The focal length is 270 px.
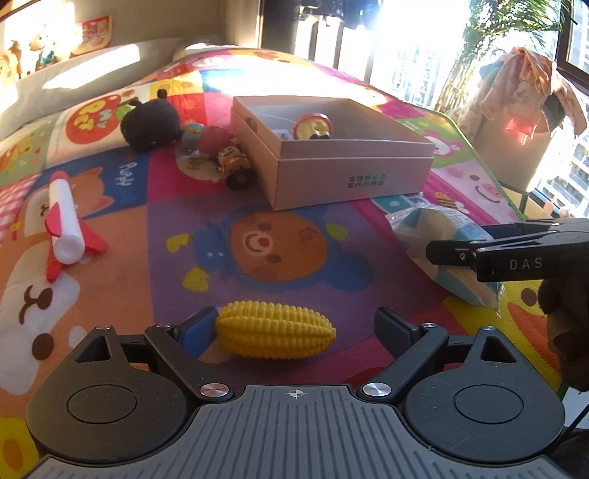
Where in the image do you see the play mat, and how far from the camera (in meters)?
(177, 236), 0.214 meters

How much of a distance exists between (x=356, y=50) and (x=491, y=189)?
10.667 feet

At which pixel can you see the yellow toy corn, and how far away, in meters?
(275, 334), 0.122 meters

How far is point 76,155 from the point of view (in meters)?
0.320

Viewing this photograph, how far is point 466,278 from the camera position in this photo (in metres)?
0.166

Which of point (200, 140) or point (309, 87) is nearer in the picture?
point (200, 140)

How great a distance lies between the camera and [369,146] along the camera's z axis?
0.245 m

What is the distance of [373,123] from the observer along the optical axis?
1.222ft

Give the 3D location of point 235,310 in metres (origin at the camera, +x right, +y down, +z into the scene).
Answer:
(-0.029, 0.033, 0.129)

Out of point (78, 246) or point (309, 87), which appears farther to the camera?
point (309, 87)

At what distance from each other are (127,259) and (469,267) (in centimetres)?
25.1

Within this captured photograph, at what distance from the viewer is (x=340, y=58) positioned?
2.993m

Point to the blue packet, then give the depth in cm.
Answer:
(434, 226), 19.2 cm

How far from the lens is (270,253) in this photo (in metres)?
0.212

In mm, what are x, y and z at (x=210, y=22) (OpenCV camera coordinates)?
(-474, -1225, 1115)

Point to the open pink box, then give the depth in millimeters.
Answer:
(350, 177), 259 millimeters

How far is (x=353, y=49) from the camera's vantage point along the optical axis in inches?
107.00

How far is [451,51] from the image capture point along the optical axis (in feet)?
4.805

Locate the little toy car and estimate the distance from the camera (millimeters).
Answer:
(236, 168), 267 millimeters

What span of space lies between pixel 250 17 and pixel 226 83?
2.596 feet

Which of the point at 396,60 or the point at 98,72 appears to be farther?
the point at 396,60

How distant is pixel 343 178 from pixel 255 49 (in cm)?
63.0
